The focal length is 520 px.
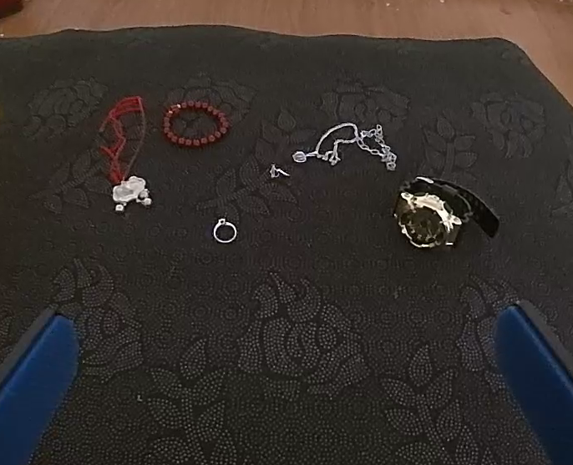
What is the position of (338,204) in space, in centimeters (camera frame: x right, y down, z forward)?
(4.6, -2.4, 45.1)

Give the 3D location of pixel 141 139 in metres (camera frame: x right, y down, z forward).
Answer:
(-0.144, -0.090, 0.490)

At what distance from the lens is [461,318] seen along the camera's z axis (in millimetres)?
387

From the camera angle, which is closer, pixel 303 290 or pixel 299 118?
pixel 303 290

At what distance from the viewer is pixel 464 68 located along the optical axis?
571 mm

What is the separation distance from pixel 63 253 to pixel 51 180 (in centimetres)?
8.9

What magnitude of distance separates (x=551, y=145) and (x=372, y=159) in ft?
0.684

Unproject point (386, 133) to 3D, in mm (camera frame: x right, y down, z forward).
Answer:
(100, -98, 501)

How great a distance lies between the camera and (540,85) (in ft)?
1.828

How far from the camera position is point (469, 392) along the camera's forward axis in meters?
0.350

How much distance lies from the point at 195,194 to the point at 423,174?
0.213 metres

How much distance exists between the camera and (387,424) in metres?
0.339

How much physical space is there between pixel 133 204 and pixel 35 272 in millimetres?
108

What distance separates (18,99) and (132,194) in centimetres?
22.5

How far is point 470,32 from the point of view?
139.2 centimetres

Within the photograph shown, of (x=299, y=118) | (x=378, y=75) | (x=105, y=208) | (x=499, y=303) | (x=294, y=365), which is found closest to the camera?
(x=294, y=365)

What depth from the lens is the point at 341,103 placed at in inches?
20.75

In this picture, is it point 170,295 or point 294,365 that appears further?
point 170,295

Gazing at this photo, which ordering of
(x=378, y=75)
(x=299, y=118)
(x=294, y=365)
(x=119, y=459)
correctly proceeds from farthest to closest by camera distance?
(x=378, y=75) → (x=299, y=118) → (x=294, y=365) → (x=119, y=459)

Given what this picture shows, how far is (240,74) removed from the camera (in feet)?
1.806

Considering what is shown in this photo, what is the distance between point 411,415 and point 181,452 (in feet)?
0.529

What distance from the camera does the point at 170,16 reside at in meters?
1.413

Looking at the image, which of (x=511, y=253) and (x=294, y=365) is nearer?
(x=294, y=365)
